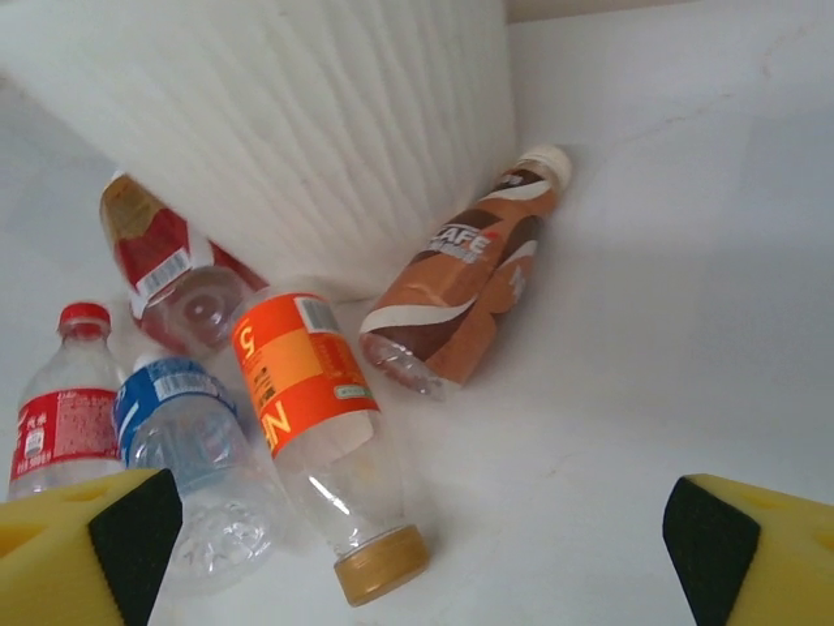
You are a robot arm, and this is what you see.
Would moving the blue-labelled bottle located at (176,417) a bit to the left, as the camera sees it, bring it sideways closer to the orange-labelled bottle located at (306,372)? no
Swiping on a touchscreen showing this image from the brown coffee bottle located at (463,279) straight over to the red-and-gold bottle located at (158,254), would the swipe go left or right? left
With y measured upward from the image's bottom edge, which of the blue-labelled bottle located at (176,417) or the red-and-gold bottle located at (158,254) comes first when sorting by y ascending? the blue-labelled bottle
To carry something from the red-and-gold bottle located at (158,254) over to the brown coffee bottle located at (463,279), which direction in the camera image does the arm travel, left or right? right
If the gripper pulled the blue-labelled bottle located at (176,417) sideways toward itself, which way would the blue-labelled bottle located at (176,417) slide, right or left, from the camera's view? right
To approach the red-capped bottle located at (59,417), should a gripper at the image's centre head left or right in the picture? left
